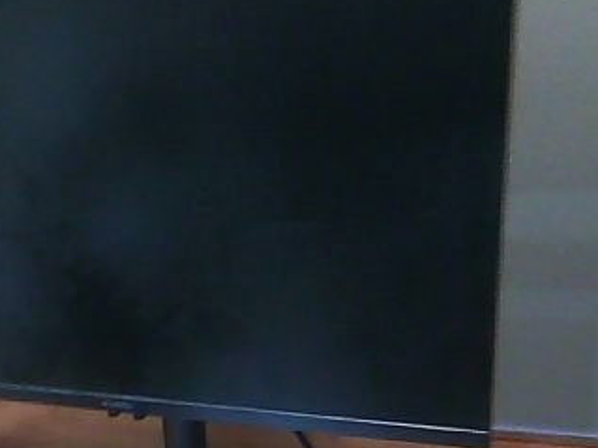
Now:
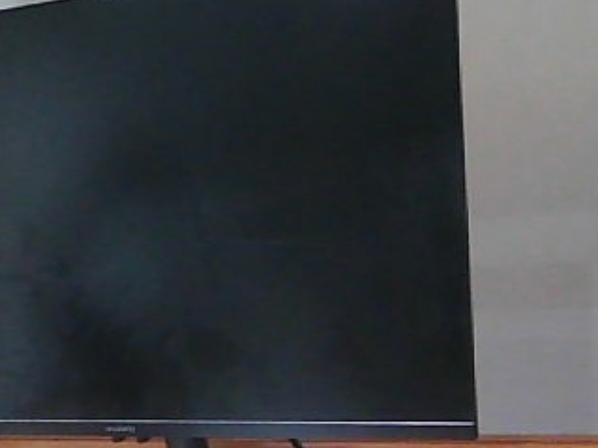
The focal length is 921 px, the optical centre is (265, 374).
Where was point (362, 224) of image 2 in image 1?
[390, 213]
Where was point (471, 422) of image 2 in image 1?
[485, 431]
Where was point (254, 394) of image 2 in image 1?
[259, 381]
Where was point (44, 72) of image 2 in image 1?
[59, 18]
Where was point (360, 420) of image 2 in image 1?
[370, 418]
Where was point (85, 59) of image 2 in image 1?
[105, 8]
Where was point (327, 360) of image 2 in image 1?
[339, 353]
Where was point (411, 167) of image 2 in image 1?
[448, 158]
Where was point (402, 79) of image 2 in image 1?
[447, 62]
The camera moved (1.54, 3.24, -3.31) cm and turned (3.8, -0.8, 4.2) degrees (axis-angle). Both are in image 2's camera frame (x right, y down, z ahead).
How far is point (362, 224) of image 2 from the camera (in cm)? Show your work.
Match in image 1: (390, 213)
Lens distortion: small
Corrected for the turn = (390, 213) rotated by (-3.8, 0.8, -4.2) degrees = (392, 266)
Parallax in y = 266 - 224 = 42 px
Pixels from centre = 266 - 374 = -108 px
Depth = (focal length * move down - pixels from centre * move ahead) / parallax = (921 * 3.24 - (-108) * (-3.31)) / 42 = (2984.04 - 357.48) / 42 = 2626.56 / 42 = 62.5 cm
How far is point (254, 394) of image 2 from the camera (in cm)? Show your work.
Match in image 1: (259, 381)
Lens distortion: small
Corrected for the turn = (259, 381) rotated by (-3.8, 0.8, -4.2) degrees = (275, 442)
Parallax in y = 442 - 394 = 48 px
Pixels from centre = 442 - 374 = 68 px
Depth = (focal length * move down - pixels from centre * move ahead) / parallax = (921 * 3.24 - 68 * (-3.31)) / 48 = (2984.04 - (-225.08)) / 48 = 3209.12 / 48 = 66.9 cm
